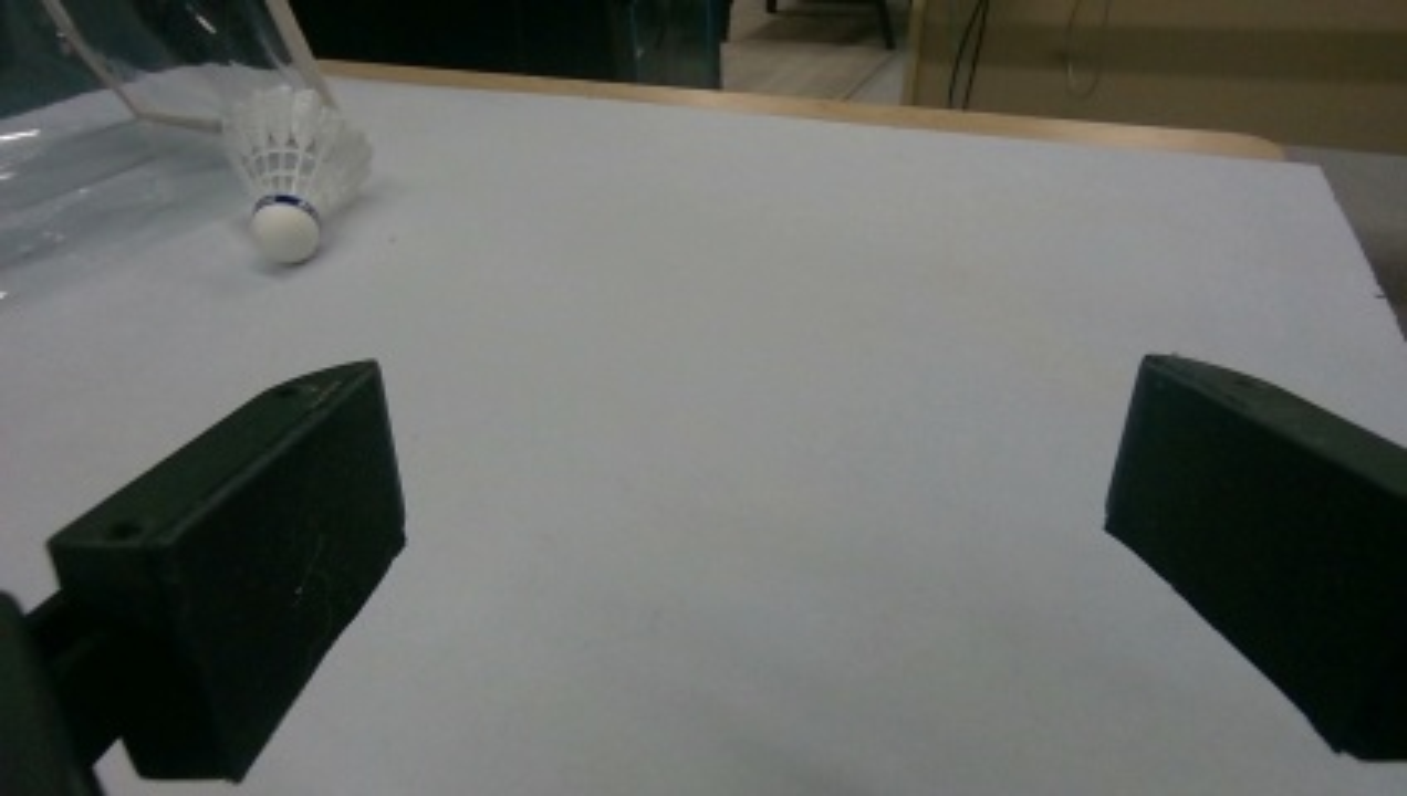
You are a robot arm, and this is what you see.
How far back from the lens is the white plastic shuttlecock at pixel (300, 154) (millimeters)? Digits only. 326
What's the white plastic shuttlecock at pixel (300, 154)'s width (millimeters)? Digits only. 61
